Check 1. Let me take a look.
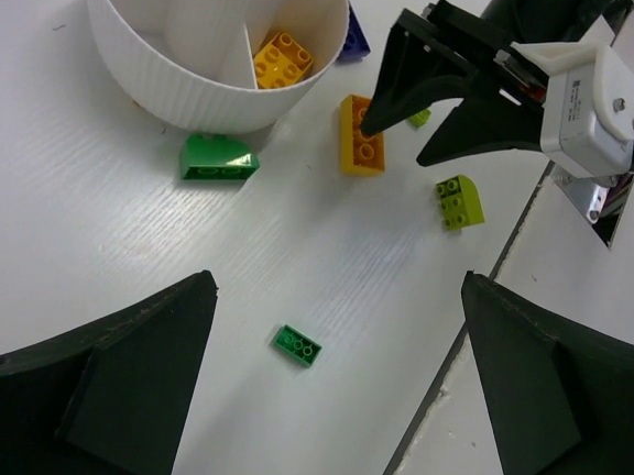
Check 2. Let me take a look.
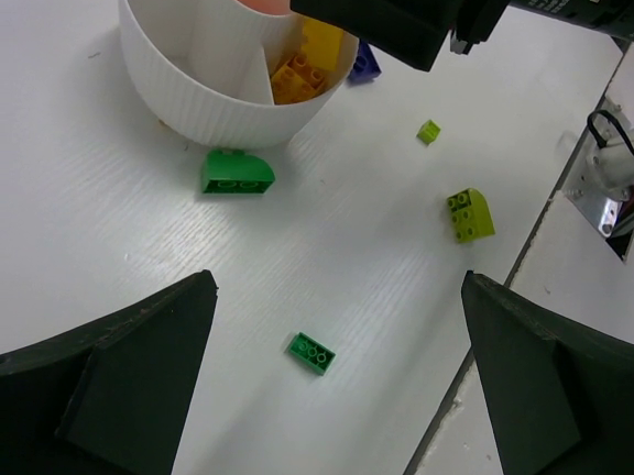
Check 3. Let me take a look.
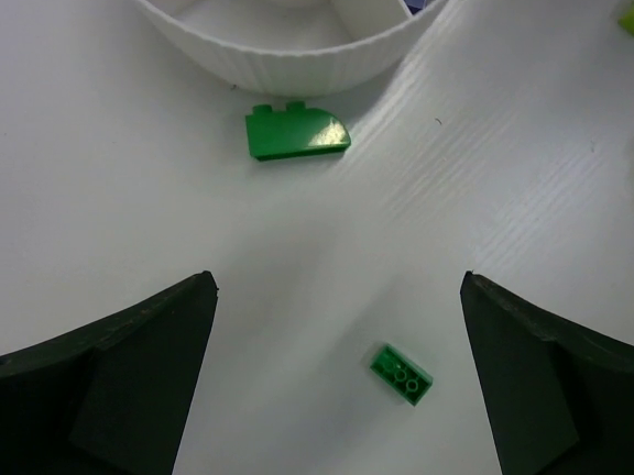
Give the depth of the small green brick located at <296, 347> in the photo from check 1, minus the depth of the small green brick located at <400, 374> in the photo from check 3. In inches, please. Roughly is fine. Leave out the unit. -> 3
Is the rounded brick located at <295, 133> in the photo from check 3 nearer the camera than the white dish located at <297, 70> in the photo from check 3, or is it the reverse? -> white dish
